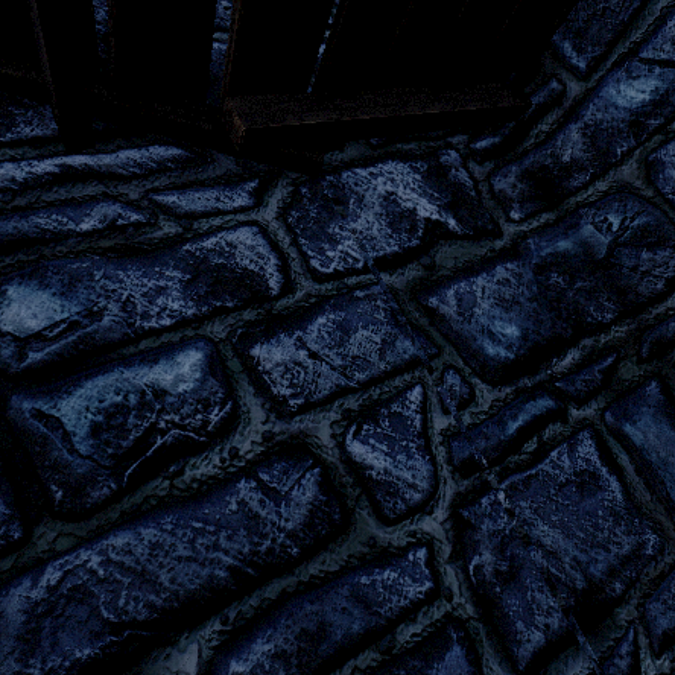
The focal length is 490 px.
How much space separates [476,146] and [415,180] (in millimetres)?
482

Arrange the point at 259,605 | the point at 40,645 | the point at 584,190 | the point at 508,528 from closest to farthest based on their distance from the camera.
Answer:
the point at 40,645
the point at 259,605
the point at 508,528
the point at 584,190

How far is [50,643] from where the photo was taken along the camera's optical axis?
1.24 m

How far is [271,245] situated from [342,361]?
0.54 m

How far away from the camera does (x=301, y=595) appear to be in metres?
1.44

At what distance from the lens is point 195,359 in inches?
64.2

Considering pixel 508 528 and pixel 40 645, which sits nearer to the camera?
pixel 40 645

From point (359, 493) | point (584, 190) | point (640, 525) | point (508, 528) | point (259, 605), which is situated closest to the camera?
point (259, 605)

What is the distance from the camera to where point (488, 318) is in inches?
82.5

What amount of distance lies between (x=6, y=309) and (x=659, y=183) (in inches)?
101

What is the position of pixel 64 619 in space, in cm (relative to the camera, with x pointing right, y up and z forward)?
(-66, -68, 127)

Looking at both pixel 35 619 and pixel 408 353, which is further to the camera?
pixel 408 353

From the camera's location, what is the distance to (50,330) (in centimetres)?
154

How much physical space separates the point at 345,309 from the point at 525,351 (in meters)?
0.83

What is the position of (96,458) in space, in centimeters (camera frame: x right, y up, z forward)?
(-67, -33, 143)

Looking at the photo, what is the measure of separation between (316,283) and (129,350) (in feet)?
2.30

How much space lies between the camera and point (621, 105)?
208 centimetres

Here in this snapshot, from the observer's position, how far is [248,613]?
138cm

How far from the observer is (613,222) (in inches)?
88.0

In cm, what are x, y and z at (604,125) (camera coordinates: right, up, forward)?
(127, 101, 217)

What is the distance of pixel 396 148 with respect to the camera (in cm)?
239

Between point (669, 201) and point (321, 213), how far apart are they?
1544 mm

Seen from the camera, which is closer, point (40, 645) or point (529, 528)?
point (40, 645)
